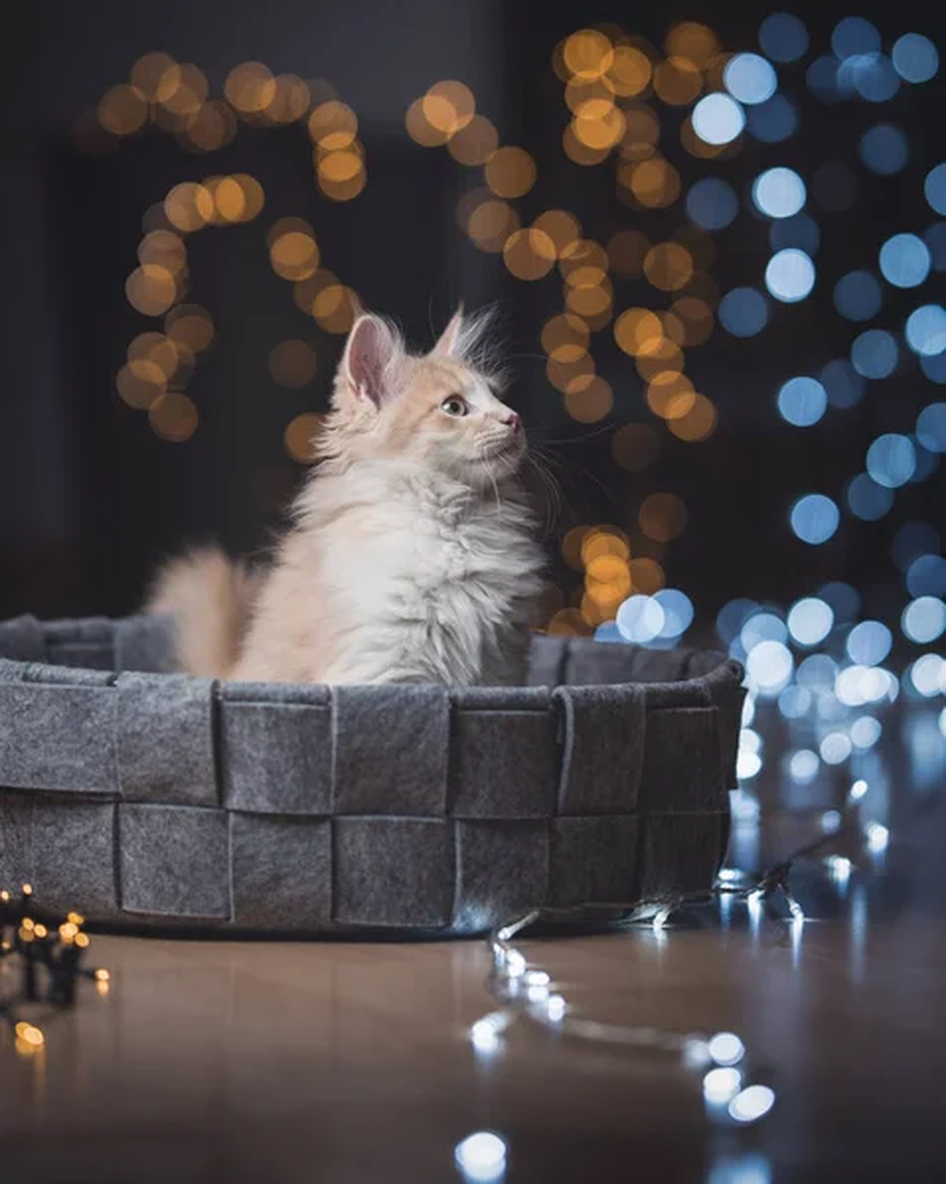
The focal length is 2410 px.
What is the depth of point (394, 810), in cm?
116.3
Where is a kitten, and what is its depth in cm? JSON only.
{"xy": [386, 537], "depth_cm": 129.5}
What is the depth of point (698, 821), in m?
1.238
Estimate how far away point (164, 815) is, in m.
1.174
